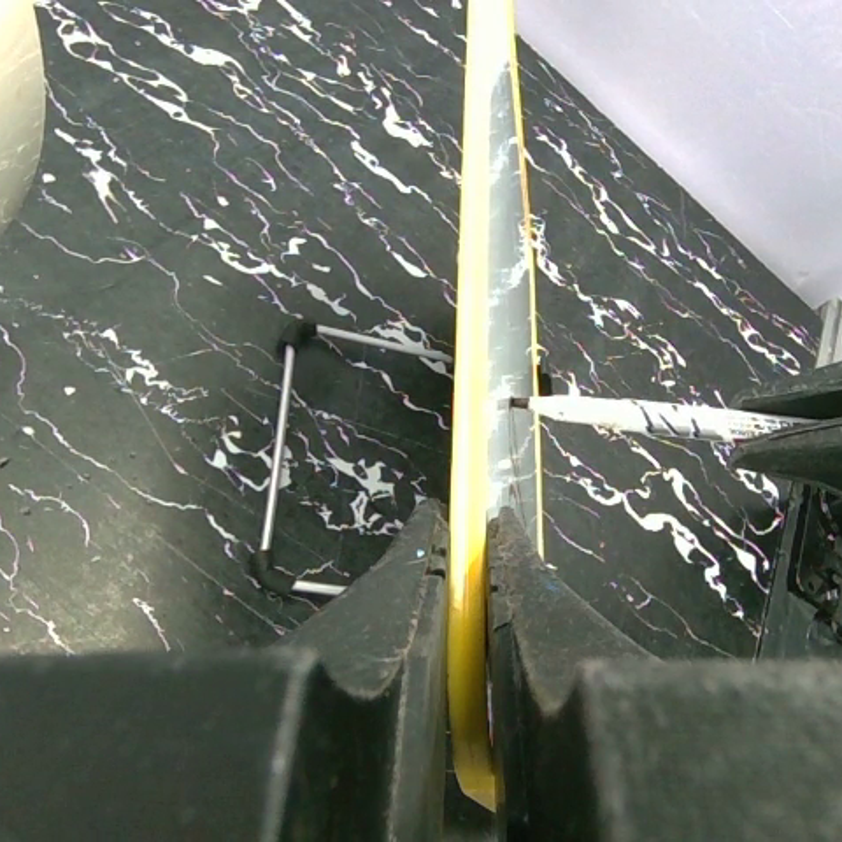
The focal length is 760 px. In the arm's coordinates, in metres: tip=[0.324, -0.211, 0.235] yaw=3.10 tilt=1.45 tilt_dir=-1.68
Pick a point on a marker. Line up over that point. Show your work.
Marker: pixel (660, 416)
Spot straight below the gripper: (466, 518)
Error right in the image ~ 0.081 m
Error up in the image ~ 0.063 m
Image right, in the arm's axes = (cos(yaw), sin(yaw)) = (cos(3.10), sin(3.10)) = (-0.999, 0.042)
Image up, in the arm's axes = (-sin(yaw), cos(yaw)) = (-0.042, -0.999)
Move = error right * image right + error up * image up = 0.081 * (-0.999, 0.042) + 0.063 * (-0.042, -0.999) = (-0.084, -0.060) m
Goal = tip + move = (0.324, -0.211) + (-0.084, -0.060) = (0.240, -0.271) m
Length of the move = sqrt((-0.084)**2 + (-0.060)**2) = 0.103 m
Lined up before the move (within 0.02 m)? 0.103 >= 0.02, so no
